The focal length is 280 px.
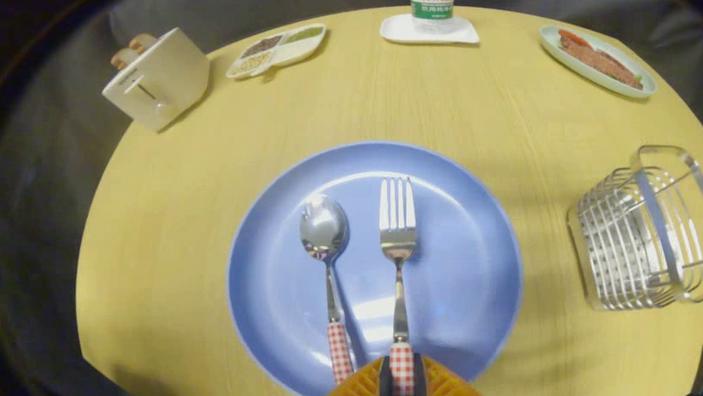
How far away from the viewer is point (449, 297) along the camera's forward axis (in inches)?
6.72

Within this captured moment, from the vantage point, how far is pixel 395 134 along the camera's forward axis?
0.849 feet

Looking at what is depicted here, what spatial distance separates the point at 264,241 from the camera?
221 mm

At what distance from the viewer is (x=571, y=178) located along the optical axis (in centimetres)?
19.9

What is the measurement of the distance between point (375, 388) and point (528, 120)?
0.30m

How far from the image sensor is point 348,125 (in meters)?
0.28

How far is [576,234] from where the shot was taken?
16.0 cm

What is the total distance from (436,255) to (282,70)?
1.227 ft

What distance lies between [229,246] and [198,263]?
0.144ft

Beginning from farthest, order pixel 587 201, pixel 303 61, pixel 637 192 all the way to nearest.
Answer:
pixel 303 61
pixel 587 201
pixel 637 192

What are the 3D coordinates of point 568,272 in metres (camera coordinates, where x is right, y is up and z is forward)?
(0.163, -0.058, 0.160)

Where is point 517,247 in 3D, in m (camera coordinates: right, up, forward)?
(0.106, -0.033, 0.156)

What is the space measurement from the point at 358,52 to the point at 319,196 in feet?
0.92

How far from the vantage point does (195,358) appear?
202 millimetres

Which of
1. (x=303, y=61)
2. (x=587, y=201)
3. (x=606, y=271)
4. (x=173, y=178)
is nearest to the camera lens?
(x=606, y=271)

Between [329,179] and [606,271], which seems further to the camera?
[329,179]

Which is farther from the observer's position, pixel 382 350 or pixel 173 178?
pixel 173 178

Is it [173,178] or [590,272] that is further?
[173,178]

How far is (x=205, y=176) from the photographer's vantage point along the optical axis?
0.30 m

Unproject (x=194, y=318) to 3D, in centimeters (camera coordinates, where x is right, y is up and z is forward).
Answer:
(-16.1, -12.1, 22.2)

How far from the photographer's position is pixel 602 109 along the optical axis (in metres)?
0.23

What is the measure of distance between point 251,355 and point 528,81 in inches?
16.91

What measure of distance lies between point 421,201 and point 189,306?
24.7cm
